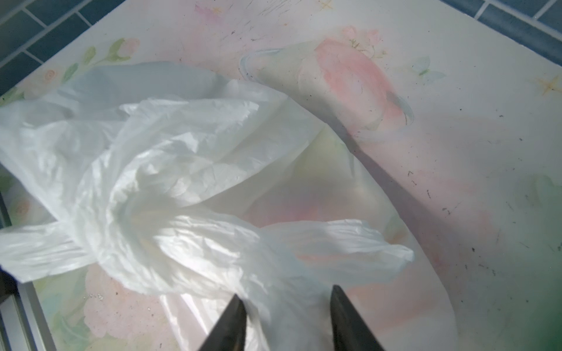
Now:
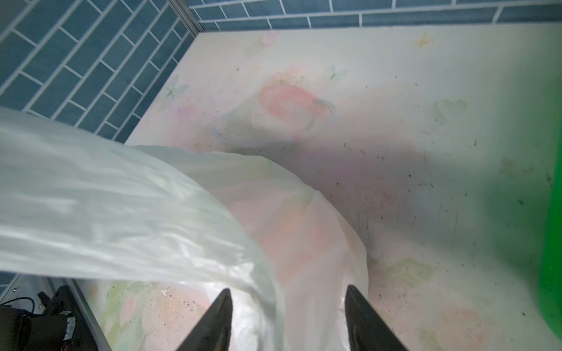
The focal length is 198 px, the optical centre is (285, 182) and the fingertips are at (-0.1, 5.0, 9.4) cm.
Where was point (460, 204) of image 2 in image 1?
[517, 310]
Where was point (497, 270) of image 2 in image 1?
out of view
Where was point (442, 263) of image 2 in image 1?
out of view
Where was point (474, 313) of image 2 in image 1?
out of view
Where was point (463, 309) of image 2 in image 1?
out of view
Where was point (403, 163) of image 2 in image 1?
[471, 231]
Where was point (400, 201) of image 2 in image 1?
[452, 274]
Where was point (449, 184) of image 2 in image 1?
[513, 281]
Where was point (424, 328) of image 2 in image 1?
out of view
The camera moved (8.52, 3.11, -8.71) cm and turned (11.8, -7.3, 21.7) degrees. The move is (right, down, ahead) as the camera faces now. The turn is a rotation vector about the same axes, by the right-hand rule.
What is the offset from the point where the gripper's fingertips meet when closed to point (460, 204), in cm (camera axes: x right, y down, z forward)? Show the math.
In image 1: (517, 310)
Lens distortion: small
With the camera's turn undone = (517, 310) rotated by (-11.8, 7.3, -21.7) degrees = (685, 269)
Disparity in x = 685 - 460 = 225 px
Pixels from centre = 685 - 285 = 400 px
Depth = (focal length * move right - pixels from centre * move ahead) / disparity = (198 * 8.52 - 400 * (-8.71)) / 225 = (1686.96 - (-3484)) / 225 = 5170.96 / 225 = 23.0 cm
Right of the camera: about 20.4 cm
Down from the camera: about 2.3 cm
Offset = (right, down, depth) - fingertips = (20.4, 2.3, 23.0) - (-0.1, 5.0, 9.4) = (20.5, -2.7, 13.6) cm
Between the fingers? no
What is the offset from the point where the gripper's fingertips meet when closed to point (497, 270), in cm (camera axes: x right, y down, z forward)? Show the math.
In image 1: out of view, so can't triangulate
Depth by eye: about 20.5 cm
Right of the camera: about 22.1 cm
Down from the camera: about 8.5 cm
Offset = (right, down, depth) - fingertips = (22.1, 8.5, 20.5) - (-0.1, 5.0, 9.4) = (22.2, 3.5, 11.1) cm
Between the fingers? no
